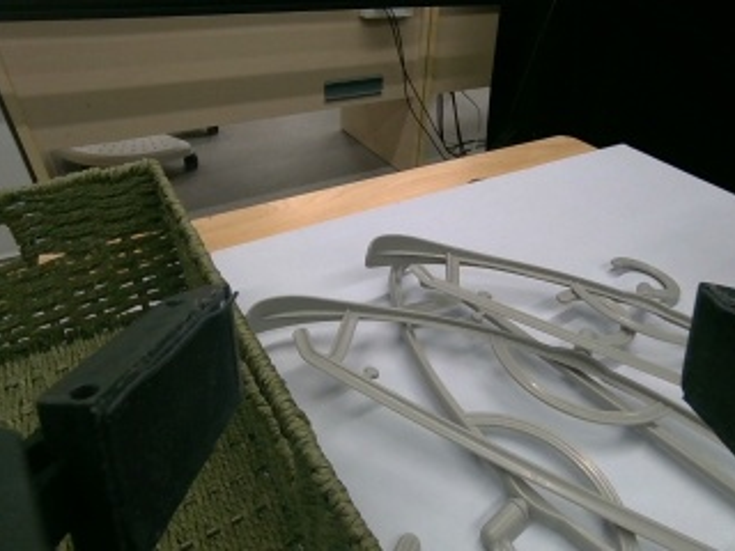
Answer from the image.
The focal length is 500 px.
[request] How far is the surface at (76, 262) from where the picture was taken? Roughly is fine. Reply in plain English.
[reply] Maybe 13 inches.
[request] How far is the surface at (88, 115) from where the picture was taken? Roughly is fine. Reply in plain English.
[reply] Maybe 51 inches.
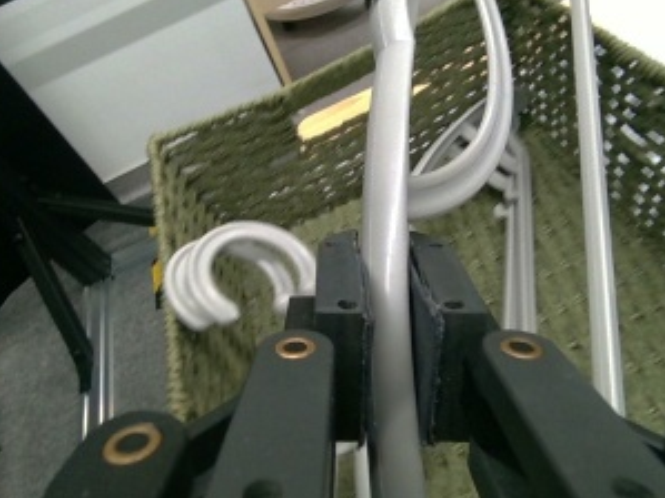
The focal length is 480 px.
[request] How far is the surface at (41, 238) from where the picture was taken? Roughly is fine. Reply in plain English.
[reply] Maybe 45 inches.
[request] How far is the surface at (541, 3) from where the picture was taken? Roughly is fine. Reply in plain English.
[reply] Maybe 11 inches.
